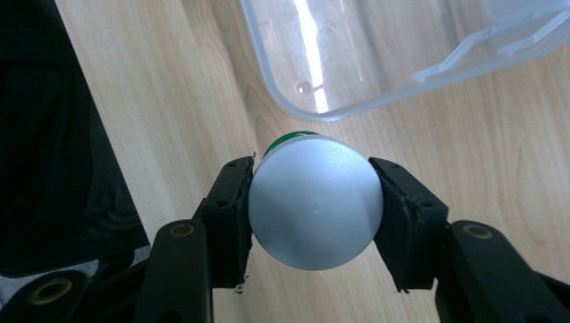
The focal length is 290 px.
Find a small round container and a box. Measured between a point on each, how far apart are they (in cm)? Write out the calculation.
Small round container: at (315, 191), depth ≈ 8.4 cm
Box: at (352, 54), depth ≈ 26.1 cm
Gap across the image ≈ 11.7 cm
Depth gap = 26.1 - 8.4 = 17.7 cm
Straight-line distance = √(gap across the image² + depth gap²) = √(11.7² + 17.7²) = 21.2 cm
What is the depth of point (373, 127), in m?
0.27
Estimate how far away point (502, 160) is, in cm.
27.5
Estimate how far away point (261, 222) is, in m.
0.09
